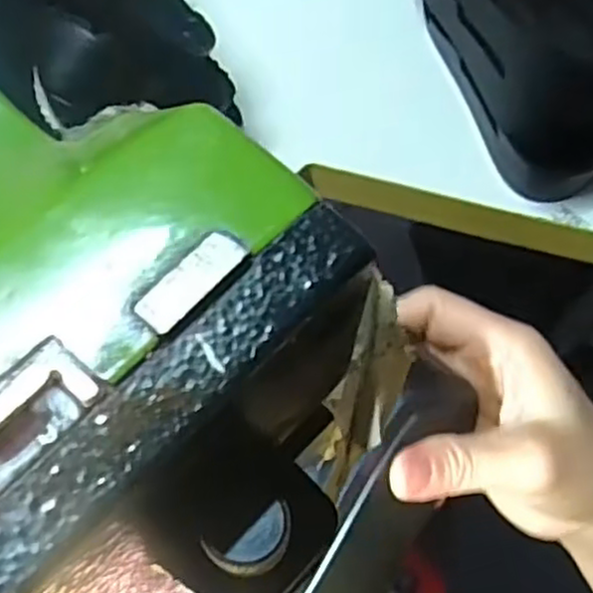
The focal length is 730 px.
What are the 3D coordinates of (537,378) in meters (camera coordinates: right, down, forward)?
(0.094, 0.033, 0.286)

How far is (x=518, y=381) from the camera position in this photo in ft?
0.940

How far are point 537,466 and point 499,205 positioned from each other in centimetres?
30.4

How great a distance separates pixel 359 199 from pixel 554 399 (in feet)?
0.984

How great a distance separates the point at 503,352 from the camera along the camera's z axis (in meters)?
0.290

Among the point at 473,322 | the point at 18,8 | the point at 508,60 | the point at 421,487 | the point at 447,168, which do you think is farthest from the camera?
the point at 447,168

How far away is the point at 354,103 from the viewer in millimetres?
580

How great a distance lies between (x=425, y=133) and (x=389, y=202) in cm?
6.1

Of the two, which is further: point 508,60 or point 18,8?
point 508,60

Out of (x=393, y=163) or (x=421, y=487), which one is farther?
(x=393, y=163)

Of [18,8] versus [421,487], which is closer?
[421,487]

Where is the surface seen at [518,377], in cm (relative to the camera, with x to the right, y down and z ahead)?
(8.7, 3.3, 28.7)

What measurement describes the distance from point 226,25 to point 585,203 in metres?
0.300

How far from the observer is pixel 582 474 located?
27.1cm

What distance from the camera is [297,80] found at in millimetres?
583

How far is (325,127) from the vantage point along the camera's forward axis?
0.572 meters

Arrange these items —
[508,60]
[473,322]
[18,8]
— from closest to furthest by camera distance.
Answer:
[473,322], [18,8], [508,60]

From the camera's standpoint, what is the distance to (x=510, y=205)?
0.537 metres

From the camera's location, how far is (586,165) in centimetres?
51.6

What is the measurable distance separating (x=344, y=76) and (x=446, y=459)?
0.398 meters

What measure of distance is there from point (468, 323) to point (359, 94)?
1.093 ft

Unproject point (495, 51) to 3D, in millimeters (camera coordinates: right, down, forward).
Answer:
(128, -155, 505)

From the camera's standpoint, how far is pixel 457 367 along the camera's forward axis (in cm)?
30.2
